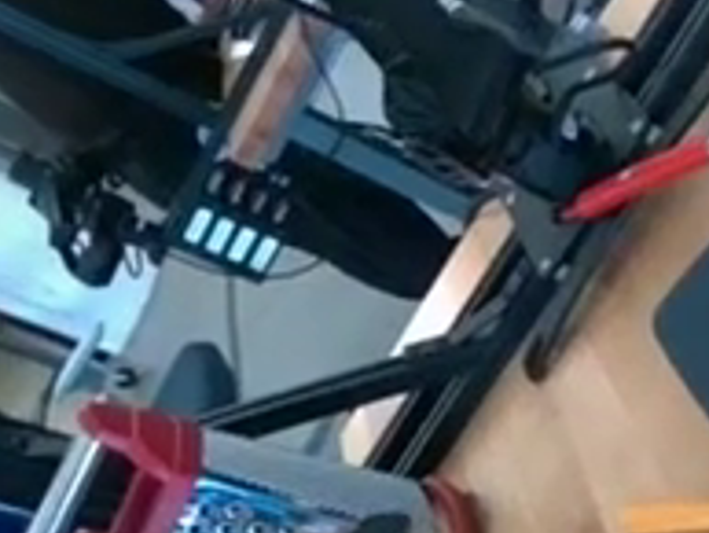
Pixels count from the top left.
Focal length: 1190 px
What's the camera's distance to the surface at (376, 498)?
~0.746 metres.
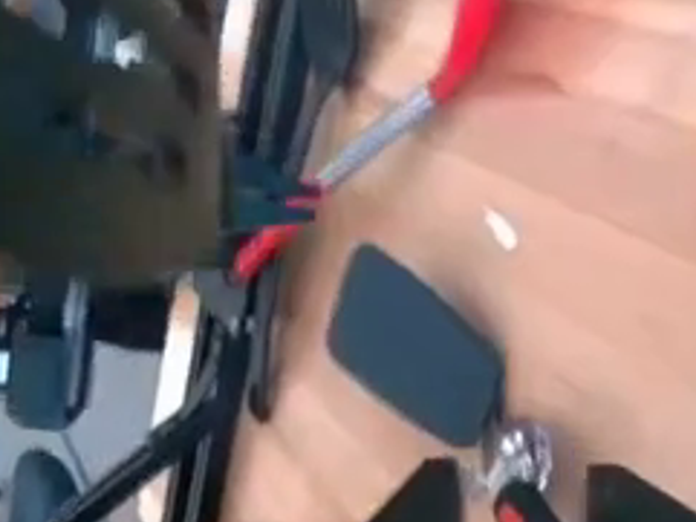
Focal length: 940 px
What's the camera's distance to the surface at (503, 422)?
~0.454 metres.
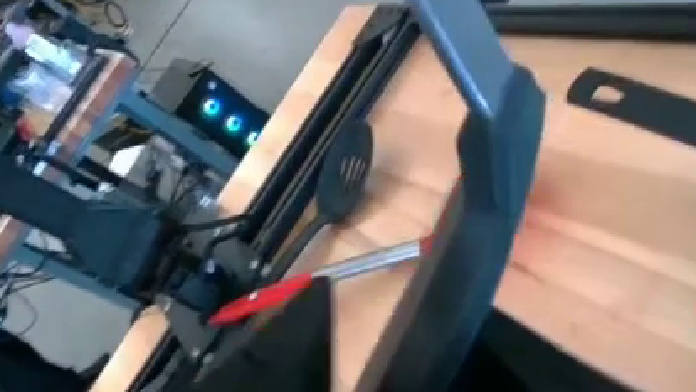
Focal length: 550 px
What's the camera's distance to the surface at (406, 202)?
~0.489 metres.
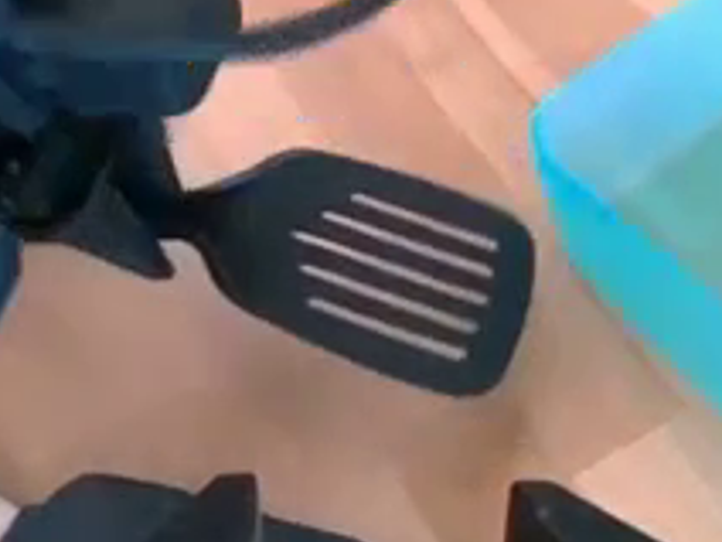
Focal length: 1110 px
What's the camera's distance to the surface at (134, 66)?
~0.285 metres.
